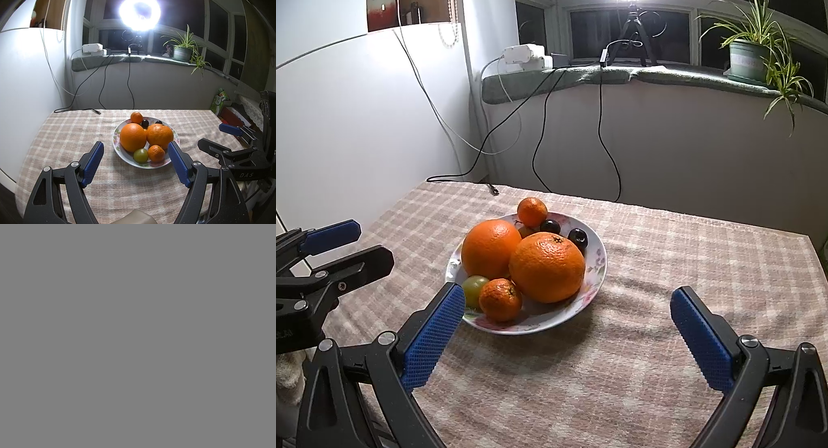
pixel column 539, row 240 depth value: 0.236 metres.
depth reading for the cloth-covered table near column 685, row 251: 0.285 metres.
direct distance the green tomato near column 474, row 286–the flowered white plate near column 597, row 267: 0.125 metres.
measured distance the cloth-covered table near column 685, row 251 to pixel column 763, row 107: 0.436 metres.
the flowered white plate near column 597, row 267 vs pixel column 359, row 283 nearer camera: Pixel column 359, row 283.
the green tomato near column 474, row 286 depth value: 0.229 metres.
